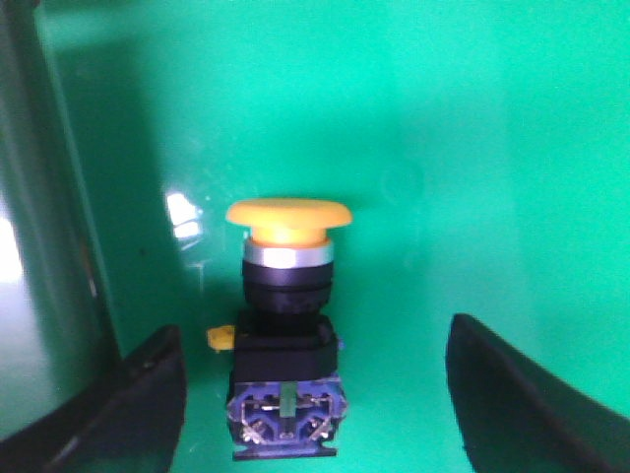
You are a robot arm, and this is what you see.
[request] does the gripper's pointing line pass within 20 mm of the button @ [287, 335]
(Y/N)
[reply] Y
